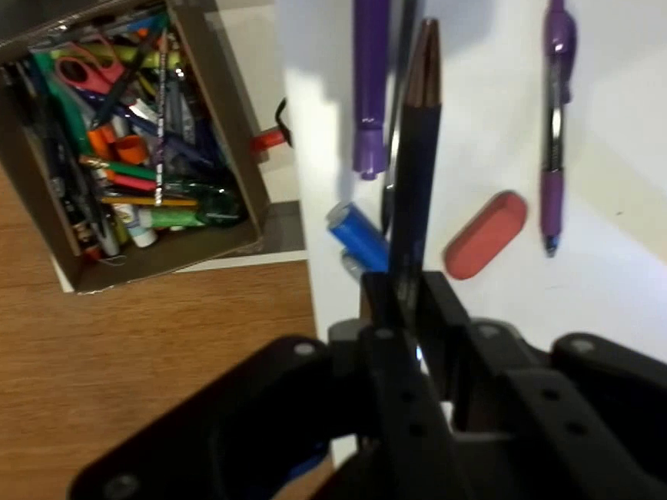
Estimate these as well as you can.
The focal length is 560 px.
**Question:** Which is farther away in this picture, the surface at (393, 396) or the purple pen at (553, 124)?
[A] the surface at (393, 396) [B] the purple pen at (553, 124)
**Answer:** B

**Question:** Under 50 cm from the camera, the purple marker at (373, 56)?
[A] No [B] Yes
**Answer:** B

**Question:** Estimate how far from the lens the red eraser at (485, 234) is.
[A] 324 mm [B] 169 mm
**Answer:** A

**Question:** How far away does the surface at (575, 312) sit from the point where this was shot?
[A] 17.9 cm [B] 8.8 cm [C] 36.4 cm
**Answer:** C

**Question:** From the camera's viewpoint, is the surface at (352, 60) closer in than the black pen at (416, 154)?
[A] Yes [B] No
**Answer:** B

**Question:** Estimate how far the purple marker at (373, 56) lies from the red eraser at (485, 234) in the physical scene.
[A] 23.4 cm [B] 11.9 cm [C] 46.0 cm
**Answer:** B

